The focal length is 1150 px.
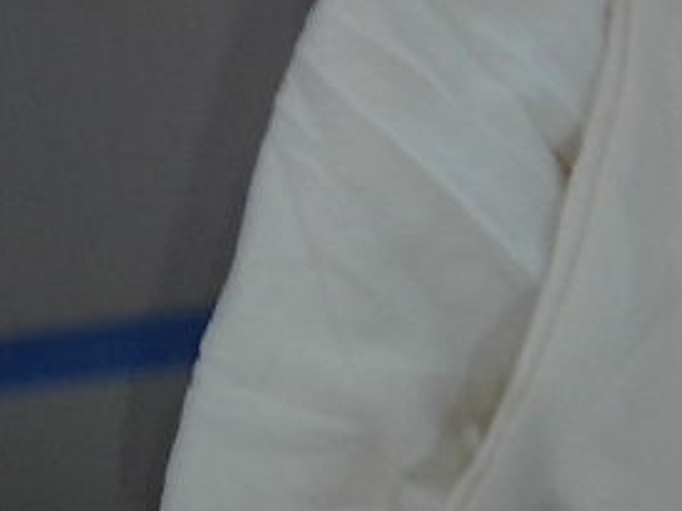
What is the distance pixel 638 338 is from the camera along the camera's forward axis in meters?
0.22

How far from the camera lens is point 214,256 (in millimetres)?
221

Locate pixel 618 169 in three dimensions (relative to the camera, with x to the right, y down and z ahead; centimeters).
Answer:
(5.1, -1.6, 22.2)

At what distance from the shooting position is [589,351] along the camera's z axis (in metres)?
0.21

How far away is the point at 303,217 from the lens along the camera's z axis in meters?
0.21

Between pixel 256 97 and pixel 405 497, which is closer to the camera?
pixel 405 497

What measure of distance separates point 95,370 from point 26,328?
0.64 inches

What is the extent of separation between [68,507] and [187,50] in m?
0.09

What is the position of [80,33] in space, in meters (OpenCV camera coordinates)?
(-0.055, -0.047, 0.236)

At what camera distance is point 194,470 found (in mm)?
197

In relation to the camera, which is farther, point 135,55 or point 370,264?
point 135,55

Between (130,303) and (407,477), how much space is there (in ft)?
0.20

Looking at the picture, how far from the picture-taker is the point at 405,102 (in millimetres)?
219

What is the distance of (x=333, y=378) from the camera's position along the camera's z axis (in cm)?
20.4

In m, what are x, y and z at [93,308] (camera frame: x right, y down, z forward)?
(-0.047, 0.010, 0.218)

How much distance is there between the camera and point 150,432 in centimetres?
21.2

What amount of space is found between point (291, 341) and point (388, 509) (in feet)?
0.11

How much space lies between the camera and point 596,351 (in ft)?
0.70

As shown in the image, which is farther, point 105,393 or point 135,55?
point 135,55

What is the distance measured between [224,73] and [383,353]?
0.221 feet
